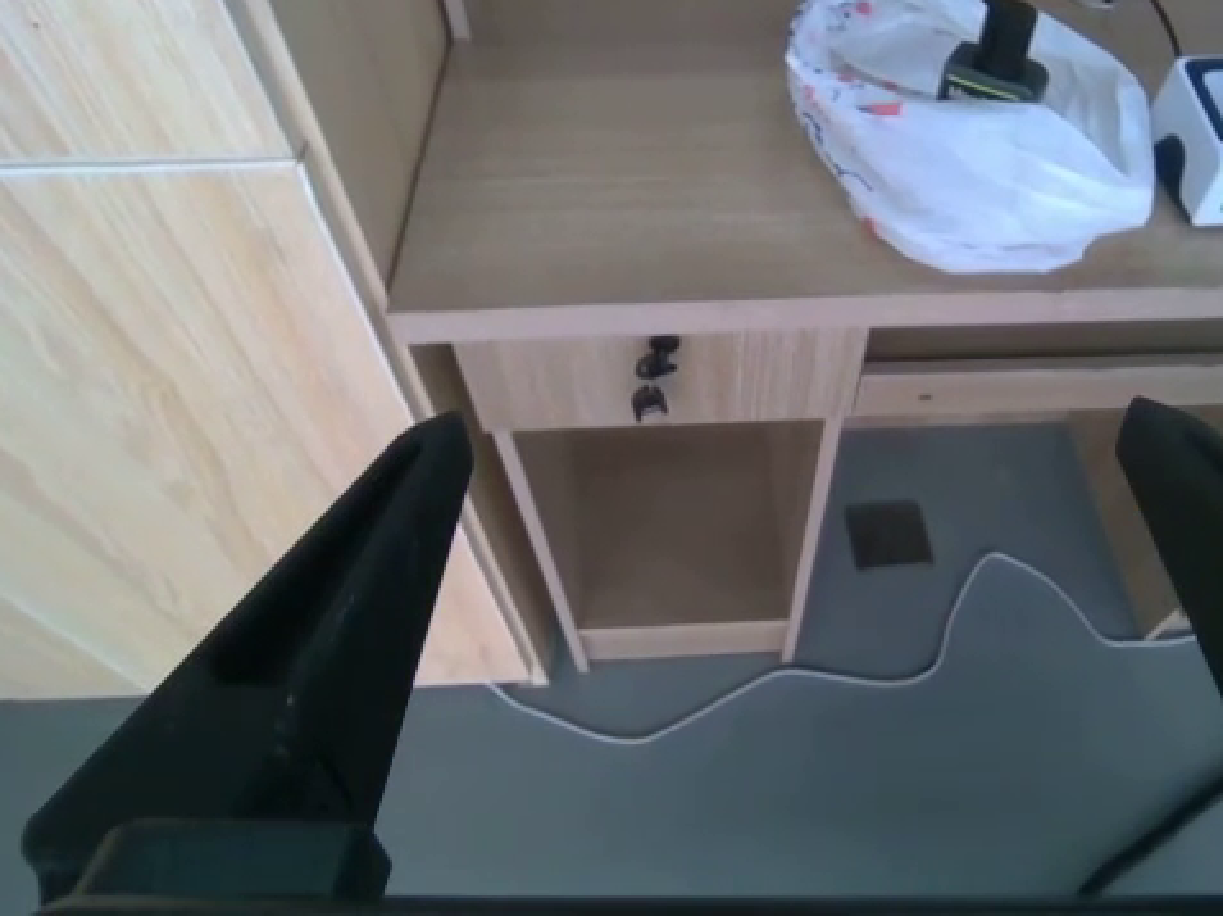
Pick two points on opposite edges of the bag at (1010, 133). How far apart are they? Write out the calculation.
Actual span ≈ 24.3 cm
Endpoints: (806, 133), (1147, 133)
Span in pixels = 1147 − 806 = 341 px
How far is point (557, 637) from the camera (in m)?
1.112
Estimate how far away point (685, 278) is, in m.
0.566
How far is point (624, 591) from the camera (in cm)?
104.5
